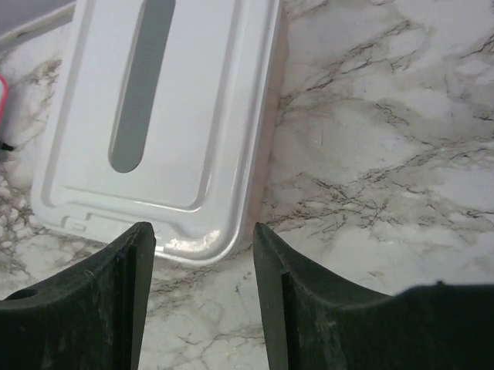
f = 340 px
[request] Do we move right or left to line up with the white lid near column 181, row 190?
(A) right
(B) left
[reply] (B) left
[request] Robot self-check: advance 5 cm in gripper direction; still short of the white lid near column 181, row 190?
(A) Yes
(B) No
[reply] (A) Yes
